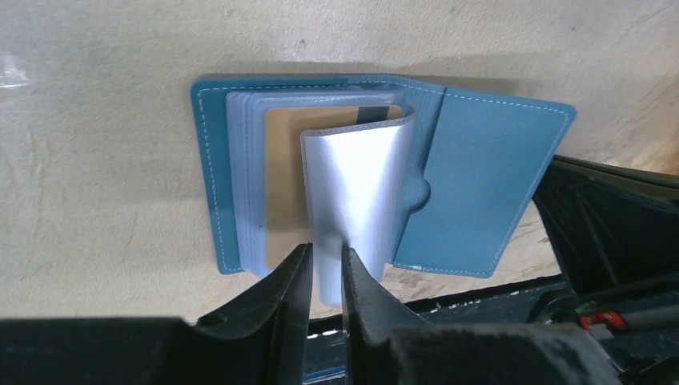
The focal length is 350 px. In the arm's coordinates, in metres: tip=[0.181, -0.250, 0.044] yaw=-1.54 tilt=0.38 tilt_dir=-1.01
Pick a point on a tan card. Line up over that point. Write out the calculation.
Tan card: pixel (282, 184)
Where the gripper would land: (323, 245)
Gap right in the picture ≈ -0.013 m
Gap up in the picture ≈ 0.024 m
Picture right, in the arm's axes = (cos(yaw), sin(yaw)) = (cos(-1.54), sin(-1.54)) = (0.031, -1.000)
Picture up, in the arm's axes = (-sin(yaw), cos(yaw)) = (1.000, 0.031)
Move = gap right × picture right + gap up × picture up = -0.013 × (0.031, -1.000) + 0.024 × (1.000, 0.031) = (0.024, 0.014) m
Goal = tip + move = (0.181, -0.250) + (0.024, 0.014) = (0.205, -0.236) m
Length of the move = √(0.024² + 0.014²) = 0.028 m
Lined up to begin with (within 0.02 m)? 0.028 ≥ 0.02, so no
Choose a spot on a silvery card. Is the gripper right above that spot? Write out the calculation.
Silvery card: pixel (356, 200)
Where the gripper would land: (323, 245)
Gap right in the picture ≈ 0.014 m
Gap up in the picture ≈ 0.023 m
Picture right, in the arm's axes = (cos(yaw), sin(yaw)) = (cos(-1.54), sin(-1.54)) = (0.031, -1.000)
Picture up, in the arm's axes = (-sin(yaw), cos(yaw)) = (1.000, 0.031)
Move = gap right × picture right + gap up × picture up = 0.014 × (0.031, -1.000) + 0.023 × (1.000, 0.031) = (0.023, -0.013) m
Goal = tip + move = (0.181, -0.250) + (0.023, -0.013) = (0.204, -0.263) m
Length of the move = √(0.023² + (-0.013)²) = 0.026 m
Lined up (within 0.02 m)? 0.026 ≥ 0.02, so no
